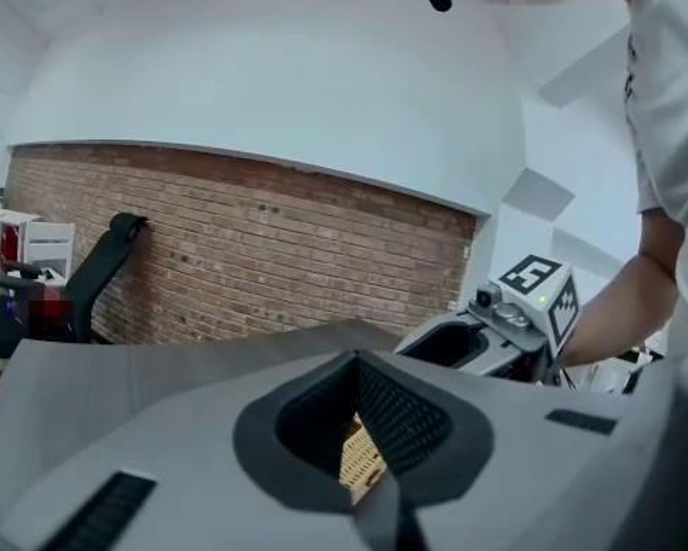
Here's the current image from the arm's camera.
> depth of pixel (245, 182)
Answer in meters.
Around 0.986 meters.
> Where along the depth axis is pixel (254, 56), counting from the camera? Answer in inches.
Around 29.6 inches.
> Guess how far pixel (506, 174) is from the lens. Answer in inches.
Around 31.7 inches.
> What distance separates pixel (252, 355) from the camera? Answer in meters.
Around 0.578 meters.
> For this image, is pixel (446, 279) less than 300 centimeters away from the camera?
Yes.
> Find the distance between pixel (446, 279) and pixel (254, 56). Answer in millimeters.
Around 1620 millimeters.
